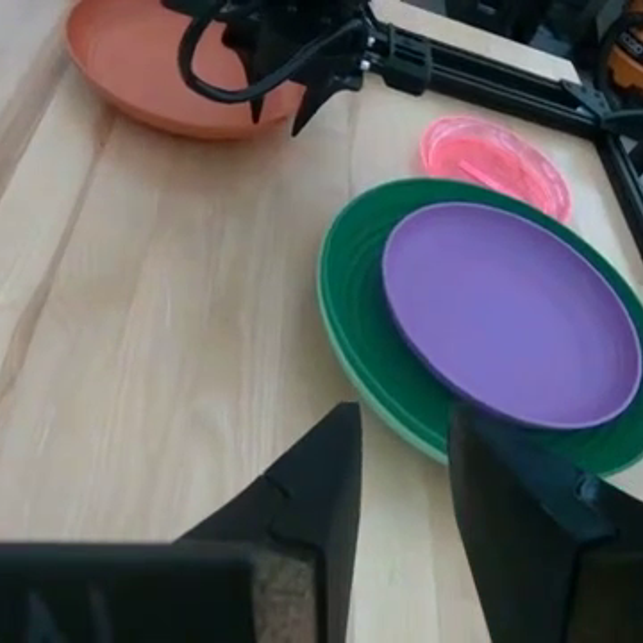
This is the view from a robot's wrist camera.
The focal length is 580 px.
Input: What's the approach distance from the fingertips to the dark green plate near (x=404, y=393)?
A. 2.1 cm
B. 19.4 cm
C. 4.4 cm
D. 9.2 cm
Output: B. 19.4 cm
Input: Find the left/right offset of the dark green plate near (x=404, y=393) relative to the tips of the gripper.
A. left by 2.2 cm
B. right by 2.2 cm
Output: B. right by 2.2 cm
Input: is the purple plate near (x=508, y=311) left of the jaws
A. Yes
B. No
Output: B. No
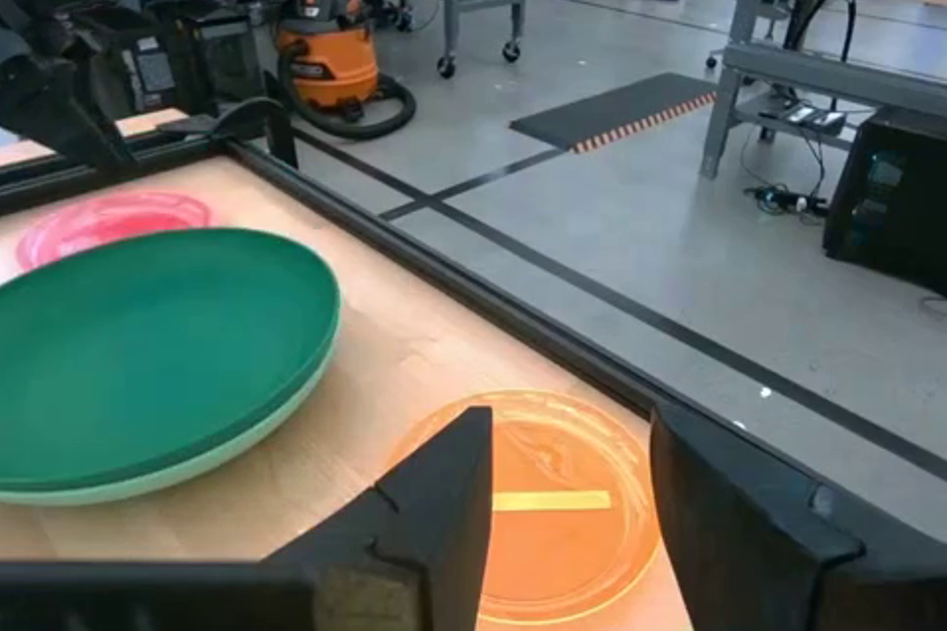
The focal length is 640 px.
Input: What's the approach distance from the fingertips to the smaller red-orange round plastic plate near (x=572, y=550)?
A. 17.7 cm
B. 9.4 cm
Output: A. 17.7 cm
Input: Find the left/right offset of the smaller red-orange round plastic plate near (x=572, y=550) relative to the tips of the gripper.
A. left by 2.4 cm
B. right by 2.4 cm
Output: B. right by 2.4 cm
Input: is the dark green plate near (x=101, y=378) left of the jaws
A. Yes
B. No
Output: A. Yes
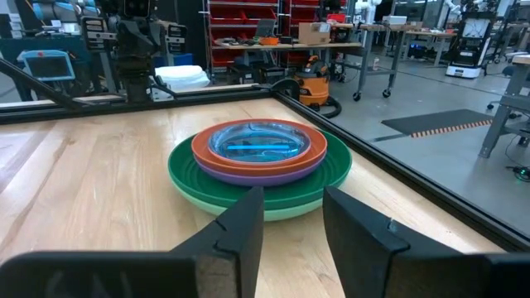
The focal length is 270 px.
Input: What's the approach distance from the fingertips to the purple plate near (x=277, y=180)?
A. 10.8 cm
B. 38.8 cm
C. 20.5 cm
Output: C. 20.5 cm
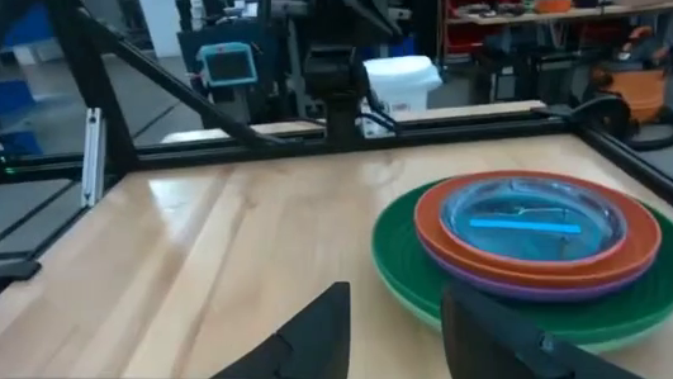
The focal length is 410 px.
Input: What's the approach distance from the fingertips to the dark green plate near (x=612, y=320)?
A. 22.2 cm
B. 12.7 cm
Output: B. 12.7 cm
